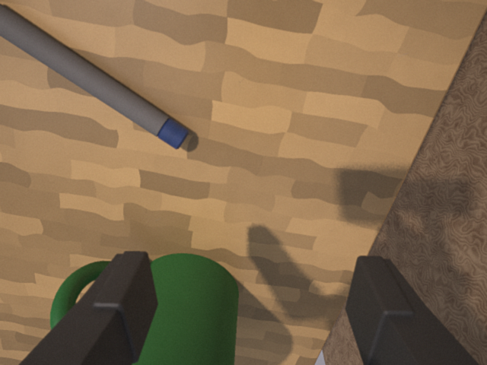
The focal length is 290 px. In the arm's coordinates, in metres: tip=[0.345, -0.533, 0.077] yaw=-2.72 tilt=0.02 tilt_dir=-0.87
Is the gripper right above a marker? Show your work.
Marker: at (89, 78)
Going straight down, the gripper lands at: (253, 176)
Error right in the picture ≈ -0.075 m
Error up in the picture ≈ 0.055 m
Picture right, in the arm's axes = (cos(yaw), sin(yaw)) = (cos(-2.72), sin(-2.72)) = (-0.912, -0.409)
Picture up, in the arm's axes = (-sin(yaw), cos(yaw)) = (0.409, -0.912)
Move = error right × picture right + error up × picture up = -0.075 × (-0.912, -0.409) + 0.055 × (0.409, -0.912) = (0.091, -0.019) m
New position = tip + move = (0.345, -0.533) + (0.091, -0.019) = (0.436, -0.552) m
Length of the move = √(0.091² + (-0.019)²) = 0.093 m
Lined up (within 0.02 m)? 0.093 ≥ 0.02, so no
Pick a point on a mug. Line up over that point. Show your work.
Mug: at (181, 312)
Going straight down, the gripper lands at: (253, 176)
Error right in the picture ≈ -0.037 m
Error up in the picture ≈ -0.058 m
Picture right, in the arm's axes = (cos(yaw), sin(yaw)) = (cos(-2.72), sin(-2.72)) = (-0.912, -0.409)
Picture up, in the arm's axes = (-sin(yaw), cos(yaw)) = (0.409, -0.912)
Move = error right × picture right + error up × picture up = -0.037 × (-0.912, -0.409) + (-0.058) × (0.409, -0.912) = (0.010, 0.068) m
New position = tip + move = (0.345, -0.533) + (0.010, 0.068) = (0.355, -0.465) m
Length of the move = √(0.010² + 0.068²) = 0.069 m
Lined up before moving (within 0.02 m)? 0.069 ≥ 0.02, so no
